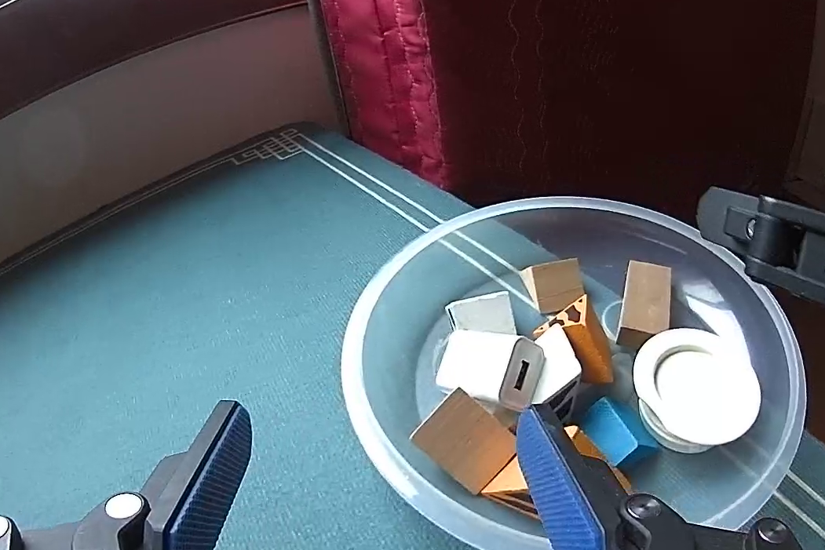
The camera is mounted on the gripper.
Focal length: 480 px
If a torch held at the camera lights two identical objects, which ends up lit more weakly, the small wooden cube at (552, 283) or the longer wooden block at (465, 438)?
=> the small wooden cube
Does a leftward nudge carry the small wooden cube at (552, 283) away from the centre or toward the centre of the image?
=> toward the centre
